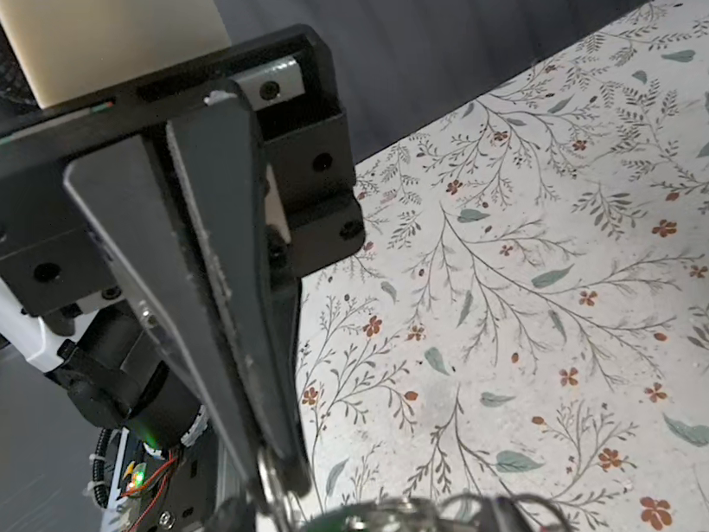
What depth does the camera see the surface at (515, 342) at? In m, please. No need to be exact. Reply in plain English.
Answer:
The surface at (515, 342) is at a depth of 0.45m.
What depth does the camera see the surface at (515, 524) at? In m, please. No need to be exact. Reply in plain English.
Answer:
The surface at (515, 524) is at a depth of 0.09m.
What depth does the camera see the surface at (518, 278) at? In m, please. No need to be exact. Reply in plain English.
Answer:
The surface at (518, 278) is at a depth of 0.48m.
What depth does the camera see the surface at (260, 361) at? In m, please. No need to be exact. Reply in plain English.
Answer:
The surface at (260, 361) is at a depth of 0.12m.
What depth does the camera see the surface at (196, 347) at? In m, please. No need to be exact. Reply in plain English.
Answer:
The surface at (196, 347) is at a depth of 0.12m.
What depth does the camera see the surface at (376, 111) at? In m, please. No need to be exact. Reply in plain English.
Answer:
The surface at (376, 111) is at a depth of 0.74m.
